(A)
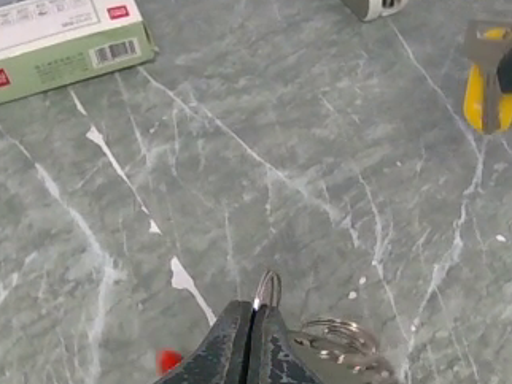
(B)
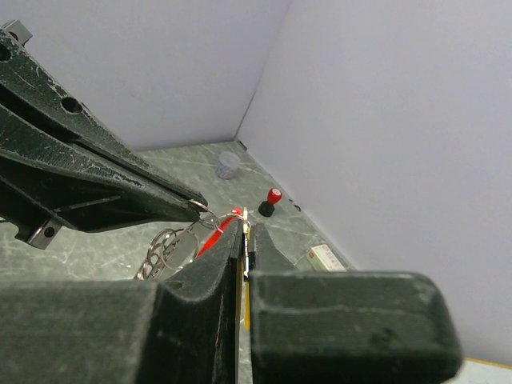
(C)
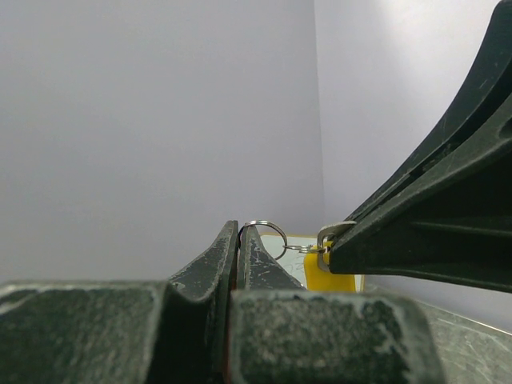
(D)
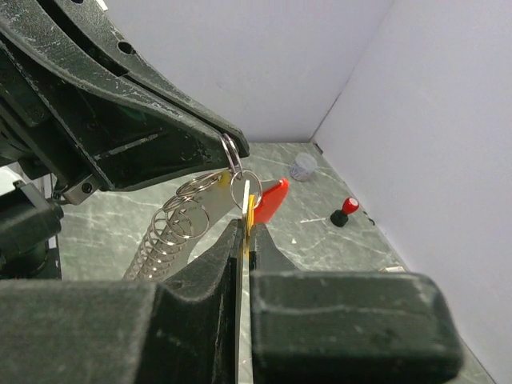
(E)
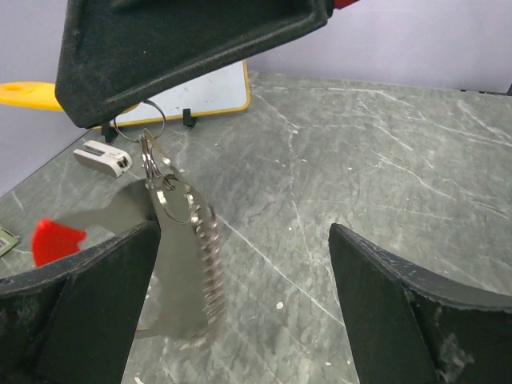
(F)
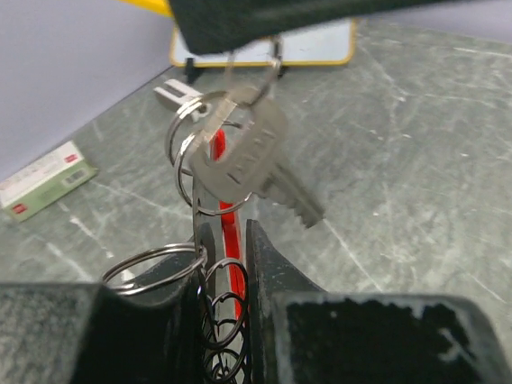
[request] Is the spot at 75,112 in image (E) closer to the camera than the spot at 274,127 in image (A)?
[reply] yes
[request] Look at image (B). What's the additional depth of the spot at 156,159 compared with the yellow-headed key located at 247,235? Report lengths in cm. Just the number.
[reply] 70.2
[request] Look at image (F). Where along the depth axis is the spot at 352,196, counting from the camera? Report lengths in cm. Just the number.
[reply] 39.1
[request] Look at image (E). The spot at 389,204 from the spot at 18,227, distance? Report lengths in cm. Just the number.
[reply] 50.8
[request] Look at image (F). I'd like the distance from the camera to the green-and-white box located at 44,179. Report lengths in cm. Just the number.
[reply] 43.7
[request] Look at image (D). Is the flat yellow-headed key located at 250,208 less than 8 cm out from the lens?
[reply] no
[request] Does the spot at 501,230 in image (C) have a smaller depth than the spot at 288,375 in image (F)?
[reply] no
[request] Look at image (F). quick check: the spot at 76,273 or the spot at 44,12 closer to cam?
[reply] spot at 76,273
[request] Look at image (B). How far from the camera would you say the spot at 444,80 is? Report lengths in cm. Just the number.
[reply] 60.9
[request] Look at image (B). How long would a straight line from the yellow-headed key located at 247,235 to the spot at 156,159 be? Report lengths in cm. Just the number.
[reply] 75.8
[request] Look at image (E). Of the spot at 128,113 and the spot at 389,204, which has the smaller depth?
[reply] spot at 389,204
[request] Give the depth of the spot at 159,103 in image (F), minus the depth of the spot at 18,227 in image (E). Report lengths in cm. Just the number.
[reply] 12.6
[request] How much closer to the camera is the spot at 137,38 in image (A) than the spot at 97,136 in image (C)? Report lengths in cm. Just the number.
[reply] 20.8
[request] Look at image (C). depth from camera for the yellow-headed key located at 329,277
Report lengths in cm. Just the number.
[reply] 14.7
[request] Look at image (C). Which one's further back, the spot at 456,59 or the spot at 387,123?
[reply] spot at 387,123
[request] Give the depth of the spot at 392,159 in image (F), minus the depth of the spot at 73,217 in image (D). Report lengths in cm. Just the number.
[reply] -11.7
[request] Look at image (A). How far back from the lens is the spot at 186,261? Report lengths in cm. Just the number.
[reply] 33.7
